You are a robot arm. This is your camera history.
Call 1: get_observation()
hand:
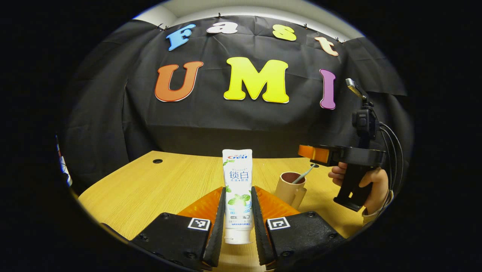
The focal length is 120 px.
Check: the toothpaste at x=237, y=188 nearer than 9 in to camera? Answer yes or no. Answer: yes
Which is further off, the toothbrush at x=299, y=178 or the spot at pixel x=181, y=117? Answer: the spot at pixel x=181, y=117
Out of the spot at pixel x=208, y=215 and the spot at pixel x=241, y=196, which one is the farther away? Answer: the spot at pixel x=241, y=196
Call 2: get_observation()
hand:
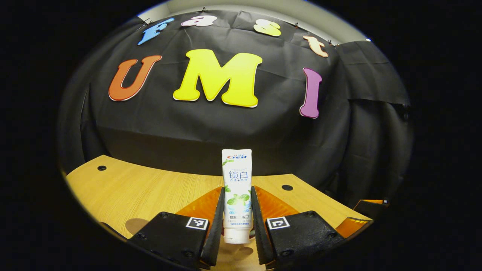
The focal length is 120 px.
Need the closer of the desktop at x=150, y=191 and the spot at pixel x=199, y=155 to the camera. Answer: the desktop at x=150, y=191
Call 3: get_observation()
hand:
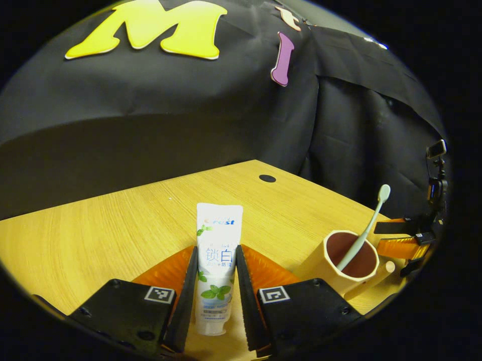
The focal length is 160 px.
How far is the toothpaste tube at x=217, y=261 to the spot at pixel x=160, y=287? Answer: 2.6 in
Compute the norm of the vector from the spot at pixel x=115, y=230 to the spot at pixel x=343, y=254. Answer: 12.7 in
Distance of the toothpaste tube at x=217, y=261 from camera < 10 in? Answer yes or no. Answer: yes
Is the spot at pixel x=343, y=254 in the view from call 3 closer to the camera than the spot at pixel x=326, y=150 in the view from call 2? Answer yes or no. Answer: yes
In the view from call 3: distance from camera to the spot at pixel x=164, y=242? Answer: 7.9 in
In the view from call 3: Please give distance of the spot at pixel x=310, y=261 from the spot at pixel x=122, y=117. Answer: 14.2 in
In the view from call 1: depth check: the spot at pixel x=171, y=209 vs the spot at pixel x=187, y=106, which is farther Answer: the spot at pixel x=187, y=106
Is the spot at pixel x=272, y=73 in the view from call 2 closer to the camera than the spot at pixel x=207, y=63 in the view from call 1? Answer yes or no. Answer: yes
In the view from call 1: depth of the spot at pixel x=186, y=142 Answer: 23.2 in
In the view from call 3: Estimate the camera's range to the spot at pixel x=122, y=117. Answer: 8.1 in
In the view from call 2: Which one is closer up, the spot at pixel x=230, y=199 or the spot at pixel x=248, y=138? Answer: the spot at pixel x=230, y=199
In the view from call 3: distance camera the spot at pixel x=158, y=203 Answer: 11.0 in
